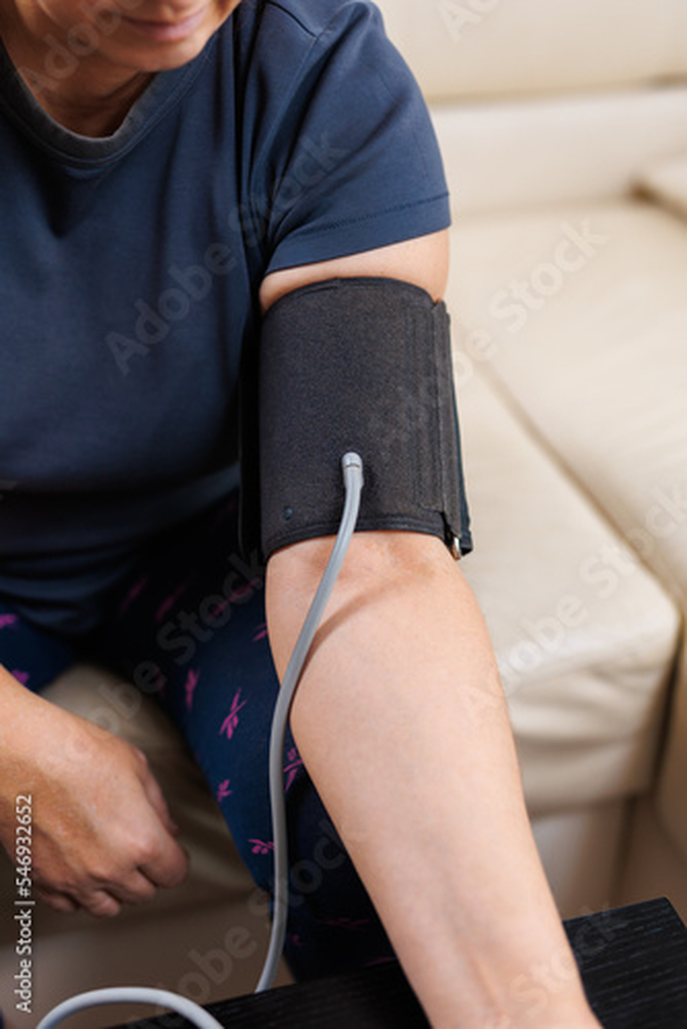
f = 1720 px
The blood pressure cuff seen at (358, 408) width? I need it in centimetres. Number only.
14.0
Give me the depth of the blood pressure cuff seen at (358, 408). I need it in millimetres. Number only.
952
